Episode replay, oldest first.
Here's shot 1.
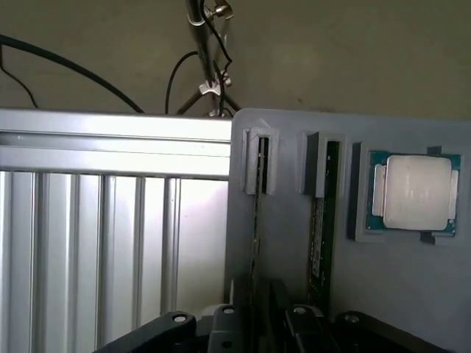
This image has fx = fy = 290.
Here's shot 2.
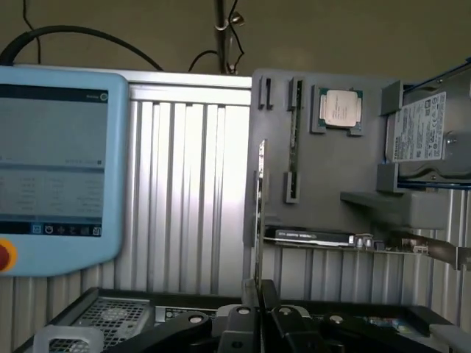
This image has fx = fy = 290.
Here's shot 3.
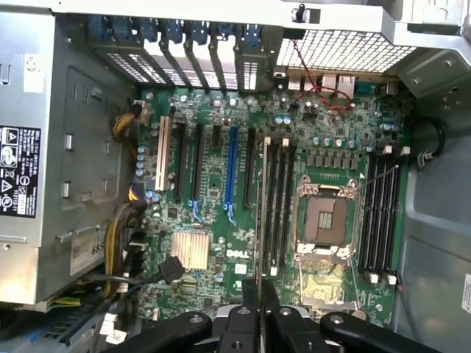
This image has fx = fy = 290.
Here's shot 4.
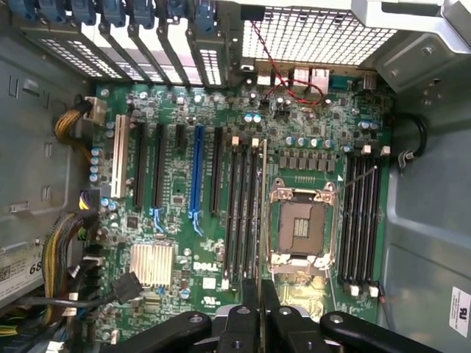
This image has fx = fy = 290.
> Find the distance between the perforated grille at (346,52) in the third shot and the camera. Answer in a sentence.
In camera coordinates, the perforated grille at (346,52) in the third shot has a depth of 10.1 in.
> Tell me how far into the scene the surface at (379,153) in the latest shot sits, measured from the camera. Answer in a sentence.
The camera is separated from the surface at (379,153) in the latest shot by 11.7 in.
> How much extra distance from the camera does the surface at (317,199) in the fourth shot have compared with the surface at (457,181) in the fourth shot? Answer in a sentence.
Compared with the surface at (457,181) in the fourth shot, the surface at (317,199) in the fourth shot is farther from the lens by 3.6 in.
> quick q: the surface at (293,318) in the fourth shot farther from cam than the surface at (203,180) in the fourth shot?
no
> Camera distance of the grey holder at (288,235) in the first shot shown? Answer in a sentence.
As far as I can tell, the grey holder at (288,235) in the first shot shown is 6.8 in from the camera.
